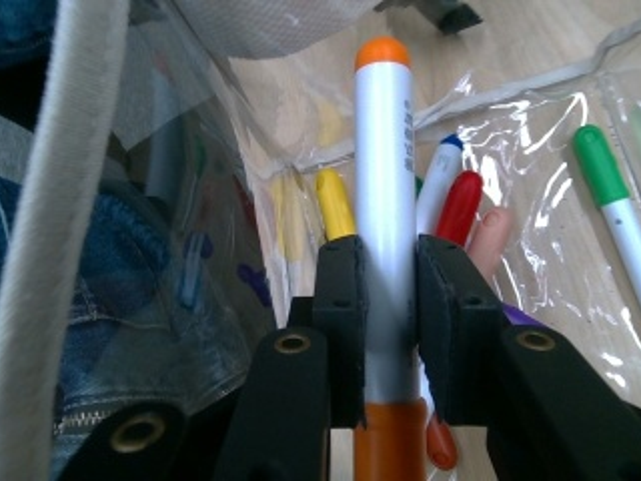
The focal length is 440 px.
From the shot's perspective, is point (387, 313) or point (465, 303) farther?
point (387, 313)

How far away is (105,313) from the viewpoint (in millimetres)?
252

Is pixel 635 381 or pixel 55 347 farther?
pixel 635 381

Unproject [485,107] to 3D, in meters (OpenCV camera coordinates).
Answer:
(0.101, -0.082, 0.259)

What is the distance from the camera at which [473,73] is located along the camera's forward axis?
10.49 inches

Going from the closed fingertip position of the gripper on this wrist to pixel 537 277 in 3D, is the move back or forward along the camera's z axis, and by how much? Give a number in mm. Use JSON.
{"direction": "forward", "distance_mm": 131}

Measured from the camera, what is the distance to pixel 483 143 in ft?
0.848

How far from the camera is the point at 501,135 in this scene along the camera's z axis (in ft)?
0.844

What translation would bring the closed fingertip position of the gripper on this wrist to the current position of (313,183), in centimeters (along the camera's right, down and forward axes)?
(-2.0, -4.2, 16.3)

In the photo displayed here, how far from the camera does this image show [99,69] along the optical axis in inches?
2.80

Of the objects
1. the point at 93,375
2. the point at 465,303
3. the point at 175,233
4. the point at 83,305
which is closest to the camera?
the point at 465,303

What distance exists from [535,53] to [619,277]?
0.474 ft

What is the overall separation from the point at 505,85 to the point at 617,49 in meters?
0.070

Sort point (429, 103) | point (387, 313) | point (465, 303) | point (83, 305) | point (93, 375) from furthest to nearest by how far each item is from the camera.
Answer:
1. point (429, 103)
2. point (83, 305)
3. point (93, 375)
4. point (387, 313)
5. point (465, 303)

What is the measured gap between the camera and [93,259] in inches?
10.89

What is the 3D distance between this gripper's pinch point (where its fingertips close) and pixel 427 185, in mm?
145

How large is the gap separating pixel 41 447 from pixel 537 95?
0.922 ft

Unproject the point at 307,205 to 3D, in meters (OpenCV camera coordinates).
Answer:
(-0.008, -0.022, 0.274)

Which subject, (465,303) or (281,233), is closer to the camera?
(465,303)

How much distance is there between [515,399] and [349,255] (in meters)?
0.045

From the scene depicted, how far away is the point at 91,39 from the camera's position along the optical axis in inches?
2.74

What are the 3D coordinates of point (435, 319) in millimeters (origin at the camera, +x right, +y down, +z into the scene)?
(23, 16, 85)

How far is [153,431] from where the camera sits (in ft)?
0.192

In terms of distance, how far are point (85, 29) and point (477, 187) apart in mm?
192

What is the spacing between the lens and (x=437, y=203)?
9.37 inches

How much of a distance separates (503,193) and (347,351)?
21.0 centimetres

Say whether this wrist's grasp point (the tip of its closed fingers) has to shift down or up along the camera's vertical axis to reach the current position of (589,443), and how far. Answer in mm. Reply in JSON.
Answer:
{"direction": "down", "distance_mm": 17}
